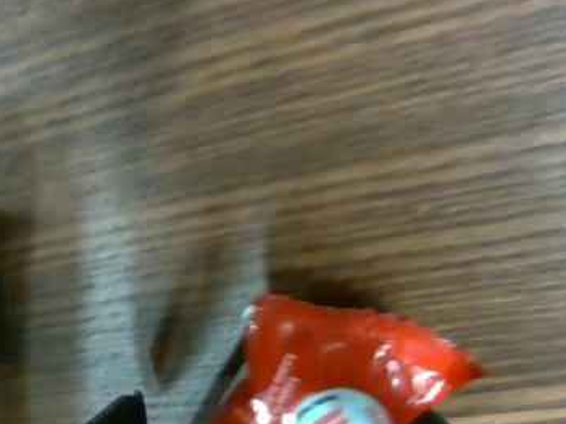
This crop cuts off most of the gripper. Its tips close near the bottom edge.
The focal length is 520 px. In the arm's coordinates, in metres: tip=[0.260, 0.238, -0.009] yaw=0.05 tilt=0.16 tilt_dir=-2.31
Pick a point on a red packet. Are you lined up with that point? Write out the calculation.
Red packet: at (352, 369)
Spot straight below the gripper: (269, 421)
Offset right in the image ≈ 0.013 m
Offset up in the image ≈ 0.025 m
Image right, in the arm's axes = (cos(yaw), sin(yaw)) = (cos(0.05), sin(0.05)) = (0.999, 0.050)
Image up, in the arm's axes = (-sin(yaw), cos(yaw)) = (-0.050, 0.999)
Move = offset right × image right + offset up × image up = 0.013 × (0.999, 0.050) + 0.025 × (-0.050, 0.999) = (0.012, 0.026) m
New position = tip + move = (0.260, 0.238) + (0.012, 0.026) = (0.272, 0.264) m
Length of the move = √(0.012² + 0.026²) = 0.029 m
Lined up (within 0.02 m)? 0.029 ≥ 0.02, so no
